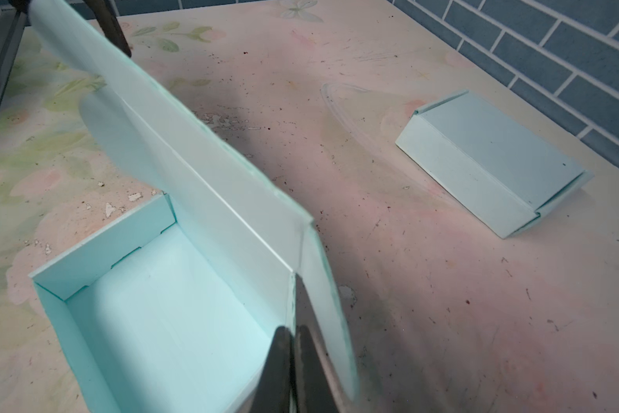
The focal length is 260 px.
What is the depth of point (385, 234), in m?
0.264
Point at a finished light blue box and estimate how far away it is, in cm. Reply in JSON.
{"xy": [499, 169], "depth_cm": 26.6}
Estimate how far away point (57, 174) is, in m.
0.281
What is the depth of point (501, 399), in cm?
19.3
